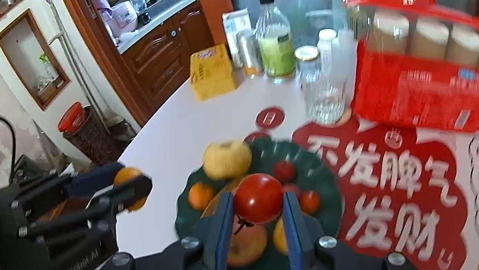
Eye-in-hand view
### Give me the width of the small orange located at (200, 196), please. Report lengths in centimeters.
3.5 cm

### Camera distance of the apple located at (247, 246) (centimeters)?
24.7 cm

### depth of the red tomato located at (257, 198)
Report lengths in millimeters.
112 mm

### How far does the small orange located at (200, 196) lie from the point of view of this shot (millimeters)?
326 mm

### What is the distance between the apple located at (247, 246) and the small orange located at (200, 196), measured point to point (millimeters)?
114 mm

